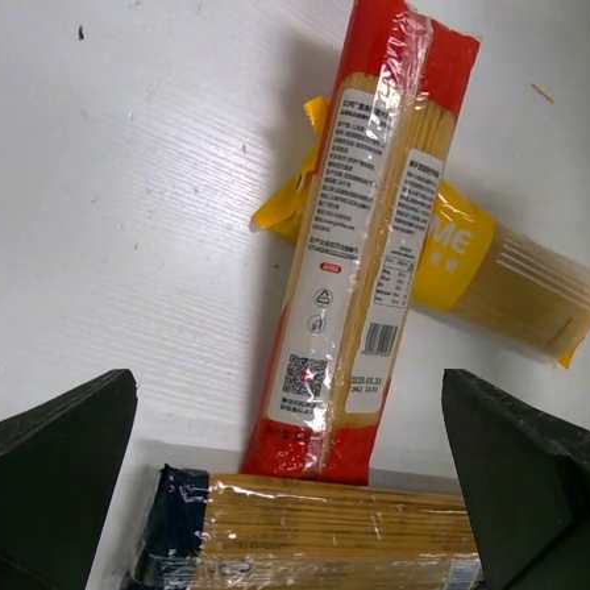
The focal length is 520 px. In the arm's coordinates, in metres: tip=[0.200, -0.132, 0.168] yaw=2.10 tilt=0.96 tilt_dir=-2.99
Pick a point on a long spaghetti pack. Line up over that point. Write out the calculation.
Long spaghetti pack: at (404, 66)
Where the gripper would land: (165, 348)
Offset right in the image ≈ 0.114 m
Offset up in the image ≈ 0.152 m
Image right, in the arm's axes = (cos(yaw), sin(yaw)) = (cos(2.10), sin(2.10)) = (-0.505, 0.863)
Image up, in the arm's axes = (-sin(yaw), cos(yaw)) = (-0.863, -0.505)
Move = offset right · image right + offset up · image up = 0.114 · (-0.505, 0.863) + 0.152 · (-0.863, -0.505) = (-0.189, 0.022) m
Target = tip + move = (0.200, -0.132) + (-0.189, 0.022) = (0.011, -0.110) m
Length of the move = √((-0.189)² + 0.022²) = 0.190 m
Lined up before the move (within 0.02 m)? 0.190 ≥ 0.02, so no
